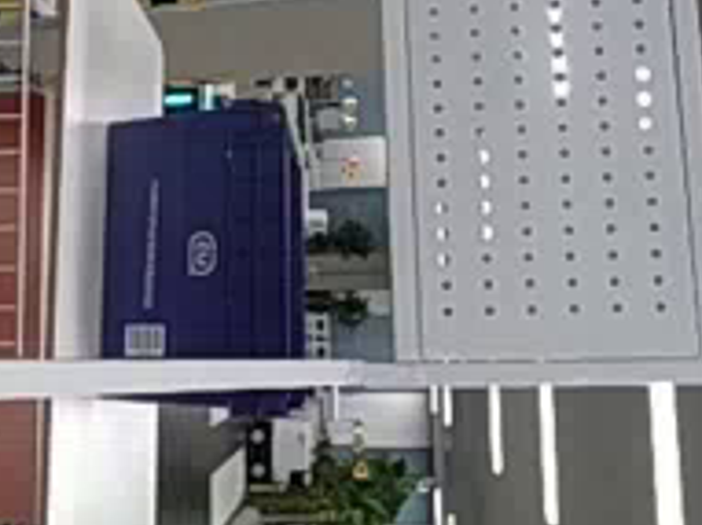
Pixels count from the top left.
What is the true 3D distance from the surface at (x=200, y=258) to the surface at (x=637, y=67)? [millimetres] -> approx 932 millimetres
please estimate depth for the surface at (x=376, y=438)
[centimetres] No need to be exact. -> That's 780 centimetres.
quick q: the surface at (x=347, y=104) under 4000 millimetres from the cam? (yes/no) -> no
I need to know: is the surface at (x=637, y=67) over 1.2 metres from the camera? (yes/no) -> no
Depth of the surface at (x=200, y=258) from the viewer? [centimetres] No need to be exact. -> It's 134 centimetres away.
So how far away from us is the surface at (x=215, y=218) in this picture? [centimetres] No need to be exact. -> It's about 135 centimetres away.
